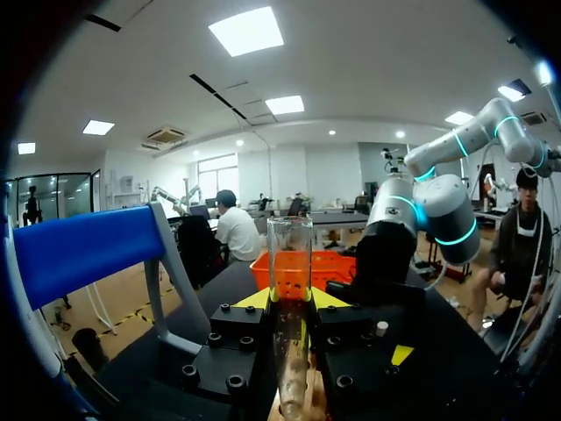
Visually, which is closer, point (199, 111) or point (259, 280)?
point (259, 280)

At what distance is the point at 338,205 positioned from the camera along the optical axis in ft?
12.410

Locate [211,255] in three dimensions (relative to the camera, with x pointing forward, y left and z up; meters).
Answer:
(1.295, 0.585, -0.269)

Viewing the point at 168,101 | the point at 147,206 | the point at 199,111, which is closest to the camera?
the point at 147,206

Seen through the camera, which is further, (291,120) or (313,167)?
(313,167)

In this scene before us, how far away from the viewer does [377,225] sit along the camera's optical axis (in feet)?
0.649

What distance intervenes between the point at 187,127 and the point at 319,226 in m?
3.334

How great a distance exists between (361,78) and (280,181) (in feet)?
11.855

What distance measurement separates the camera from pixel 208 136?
3.776m

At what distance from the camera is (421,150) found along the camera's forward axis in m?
0.499

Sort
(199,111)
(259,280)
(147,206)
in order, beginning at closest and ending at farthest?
(147,206) → (259,280) → (199,111)

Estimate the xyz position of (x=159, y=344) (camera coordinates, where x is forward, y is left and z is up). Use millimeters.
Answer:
(239, 261, -249)

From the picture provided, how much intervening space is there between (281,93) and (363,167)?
3370mm

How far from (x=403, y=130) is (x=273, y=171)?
3.677m

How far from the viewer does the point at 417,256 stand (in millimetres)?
2140

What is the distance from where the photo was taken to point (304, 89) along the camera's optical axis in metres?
2.290

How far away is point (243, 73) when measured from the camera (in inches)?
68.69

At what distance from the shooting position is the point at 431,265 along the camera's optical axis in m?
1.876

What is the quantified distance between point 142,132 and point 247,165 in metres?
3.166

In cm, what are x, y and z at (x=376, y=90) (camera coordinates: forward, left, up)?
(216.5, -135.7, 202.0)

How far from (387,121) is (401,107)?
647 mm

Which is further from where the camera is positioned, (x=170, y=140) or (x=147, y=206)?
(x=170, y=140)

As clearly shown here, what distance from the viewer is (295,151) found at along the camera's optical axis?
5.022 metres
